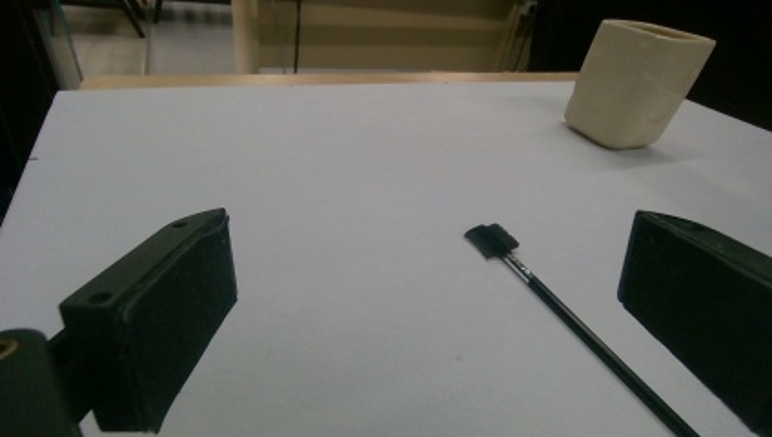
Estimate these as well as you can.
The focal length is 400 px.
* **the cream cup width, estimated:** 10 cm
